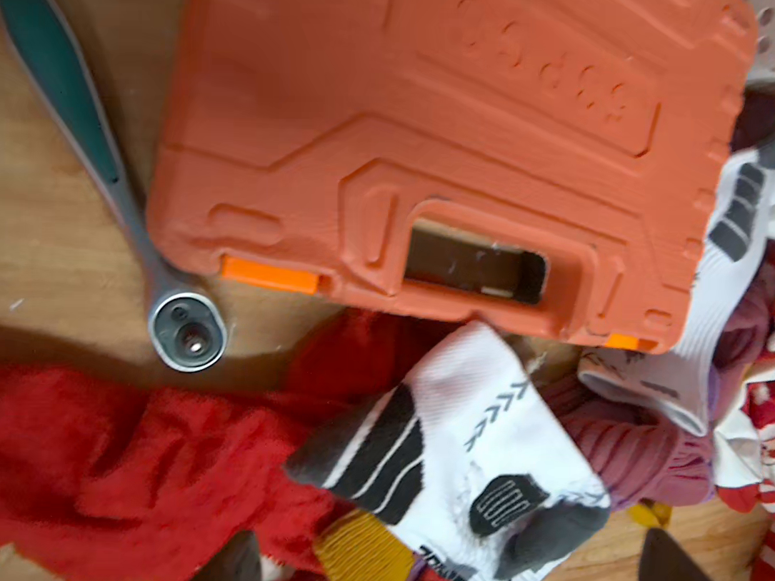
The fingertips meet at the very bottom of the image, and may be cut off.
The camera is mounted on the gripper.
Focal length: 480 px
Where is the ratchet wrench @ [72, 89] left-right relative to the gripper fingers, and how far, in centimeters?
13.0 centimeters to the left to line up with the ratchet wrench @ [72, 89].

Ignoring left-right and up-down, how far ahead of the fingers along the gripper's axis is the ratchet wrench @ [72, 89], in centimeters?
Close to 11.5 centimeters.

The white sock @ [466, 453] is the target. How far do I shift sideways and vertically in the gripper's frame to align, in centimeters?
The in-plane displacement from the gripper axis to the white sock @ [466, 453] amounts to 1.0 centimeters to the right and 8.6 centimeters down.

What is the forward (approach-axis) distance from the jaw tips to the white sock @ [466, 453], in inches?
4.3 inches or so.

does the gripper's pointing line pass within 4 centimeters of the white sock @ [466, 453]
no

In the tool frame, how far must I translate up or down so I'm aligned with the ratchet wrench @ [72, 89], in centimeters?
The TCP, moving up or down in the end effector's frame to center on the ratchet wrench @ [72, 89], needs to go 6.8 centimeters up.

